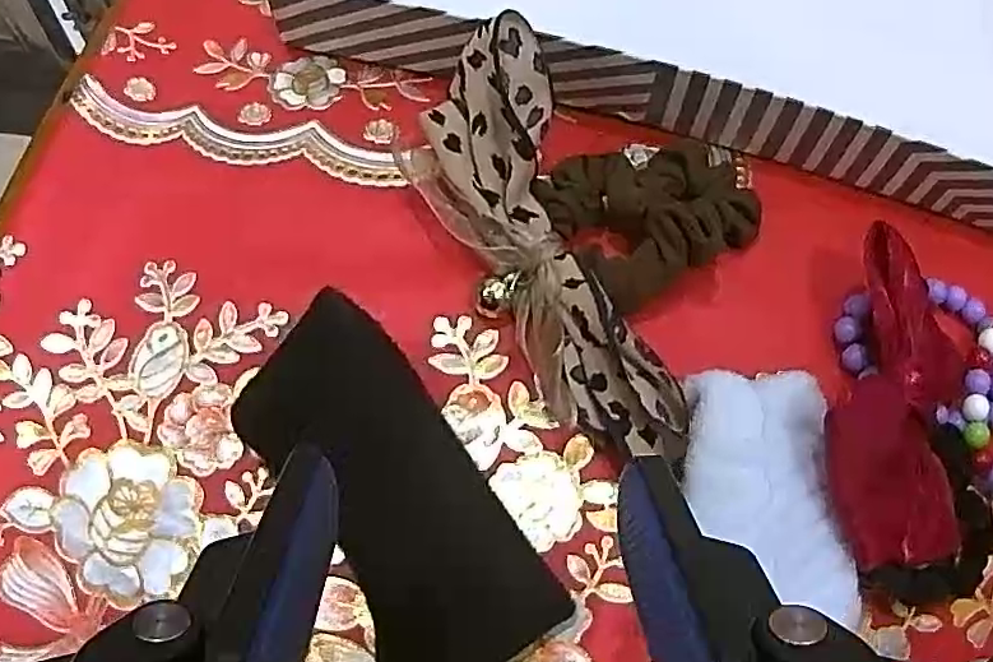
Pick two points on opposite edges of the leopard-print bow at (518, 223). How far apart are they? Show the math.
Physical size ~ 12.5 cm
Edges: (455, 68), (607, 438)
Size in the image = sqrt((607 - 455)**2 + (438 - 68)**2) = 400 px
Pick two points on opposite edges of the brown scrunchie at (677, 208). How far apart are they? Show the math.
Physical size ~ 4.2 cm
Edges: (620, 152), (687, 267)
Size in the image = sqrt((687 - 620)**2 + (267 - 152)**2) = 133 px
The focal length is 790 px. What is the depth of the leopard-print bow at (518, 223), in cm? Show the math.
Depth = focal length * physical size / size in the image = 790 * 12.5 / 400 = 24.7 cm
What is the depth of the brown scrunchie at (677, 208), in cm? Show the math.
Depth = focal length * physical size / size in the image = 790 * 4.2 / 133 = 24.9 cm
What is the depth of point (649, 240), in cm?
24.0
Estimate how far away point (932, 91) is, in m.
0.292
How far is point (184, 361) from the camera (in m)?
0.243
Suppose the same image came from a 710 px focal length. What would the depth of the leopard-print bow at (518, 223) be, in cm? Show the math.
Depth = focal length * physical size / size in the image = 710 * 12.5 / 400 = 22.2 cm
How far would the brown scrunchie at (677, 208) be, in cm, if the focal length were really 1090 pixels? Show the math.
Depth = focal length * physical size / size in the image = 1090 * 4.2 / 133 = 34.4 cm
